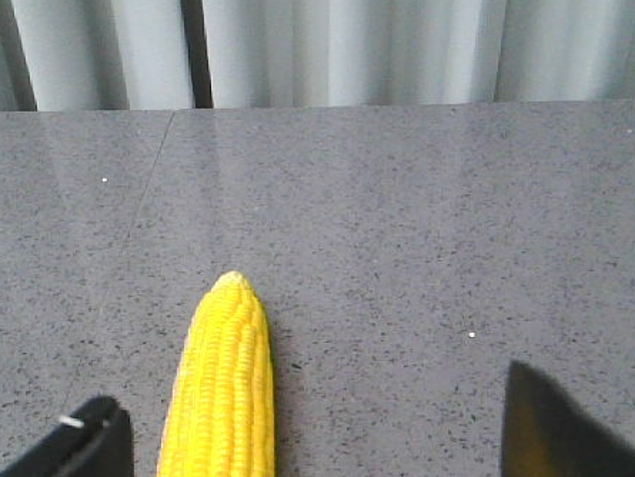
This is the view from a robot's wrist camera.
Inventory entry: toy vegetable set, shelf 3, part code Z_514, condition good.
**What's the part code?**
The part code is Z_514.

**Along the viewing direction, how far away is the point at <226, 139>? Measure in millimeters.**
Around 633 millimetres

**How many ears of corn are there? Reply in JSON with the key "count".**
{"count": 1}

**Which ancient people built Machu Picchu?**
Machu Picchu was built by the Inca.

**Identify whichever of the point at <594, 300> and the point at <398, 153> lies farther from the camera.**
The point at <398, 153>

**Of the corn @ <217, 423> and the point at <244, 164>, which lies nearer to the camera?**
The corn @ <217, 423>

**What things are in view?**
Yellow corn, speckled grey surface, pale ridged backdrop, dark gripper fingers

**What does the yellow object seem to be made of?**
Plastic or rubber, perhaps

